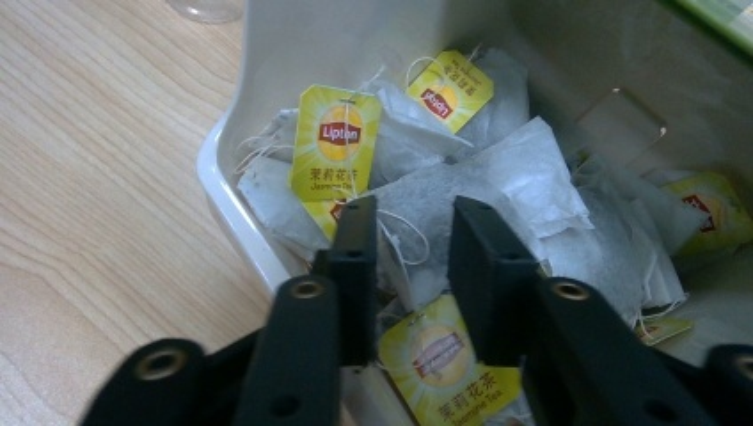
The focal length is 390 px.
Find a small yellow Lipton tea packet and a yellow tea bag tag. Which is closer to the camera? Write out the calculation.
Small yellow Lipton tea packet: at (455, 391), depth ≈ 10.4 cm
Yellow tea bag tag: at (453, 89), depth ≈ 14.5 cm
Comparison: 10.4 < 14.5
Answer: small yellow Lipton tea packet
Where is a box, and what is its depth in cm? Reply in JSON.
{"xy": [642, 80], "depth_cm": 14.0}
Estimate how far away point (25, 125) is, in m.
0.165
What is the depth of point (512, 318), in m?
0.075
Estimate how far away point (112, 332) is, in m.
0.132
